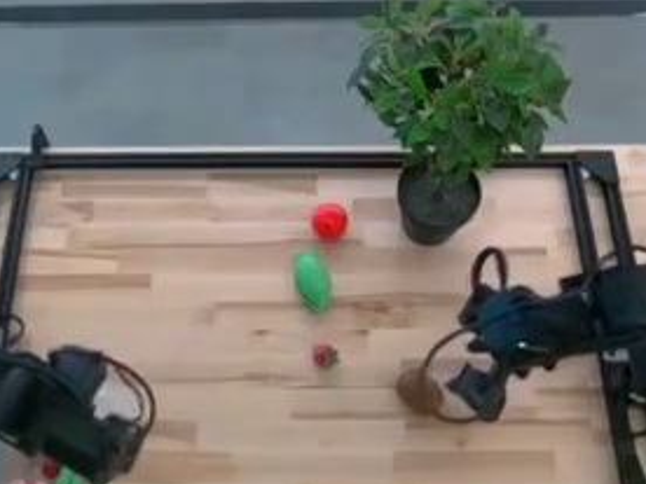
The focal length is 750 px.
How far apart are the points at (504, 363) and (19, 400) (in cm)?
52.1
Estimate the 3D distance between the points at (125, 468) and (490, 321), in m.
0.421
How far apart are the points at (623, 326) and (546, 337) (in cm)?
7.2
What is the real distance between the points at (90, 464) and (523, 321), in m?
0.438
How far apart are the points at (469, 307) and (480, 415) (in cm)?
11.9
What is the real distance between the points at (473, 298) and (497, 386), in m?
0.102
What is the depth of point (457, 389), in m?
0.824
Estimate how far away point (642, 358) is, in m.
0.905
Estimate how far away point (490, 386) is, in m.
0.824
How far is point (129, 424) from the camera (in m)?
0.830
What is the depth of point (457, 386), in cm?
82.4
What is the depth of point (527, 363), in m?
0.828
